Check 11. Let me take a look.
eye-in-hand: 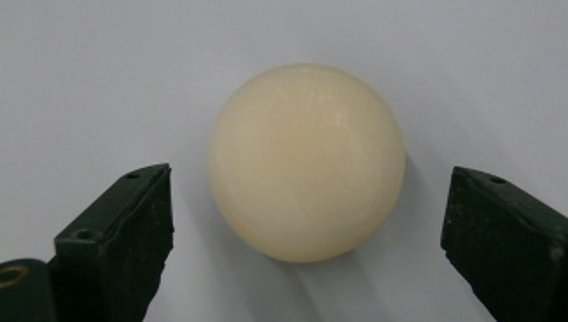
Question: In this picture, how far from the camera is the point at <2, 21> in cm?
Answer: 17.9

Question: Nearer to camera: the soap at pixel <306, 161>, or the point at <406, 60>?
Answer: soap at pixel <306, 161>

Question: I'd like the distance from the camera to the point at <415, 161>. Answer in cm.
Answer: 15.3

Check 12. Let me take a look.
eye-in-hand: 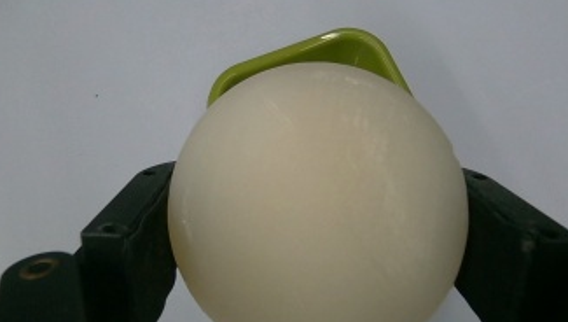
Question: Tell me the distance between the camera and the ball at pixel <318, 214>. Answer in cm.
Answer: 7.0

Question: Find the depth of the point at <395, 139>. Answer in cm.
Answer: 7.3

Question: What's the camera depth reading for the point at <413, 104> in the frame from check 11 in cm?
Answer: 16.1

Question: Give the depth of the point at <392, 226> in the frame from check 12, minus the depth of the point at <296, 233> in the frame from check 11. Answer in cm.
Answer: -4.5

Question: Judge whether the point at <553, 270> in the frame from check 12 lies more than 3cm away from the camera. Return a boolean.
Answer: true

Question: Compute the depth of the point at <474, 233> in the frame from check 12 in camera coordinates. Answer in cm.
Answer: 8.1

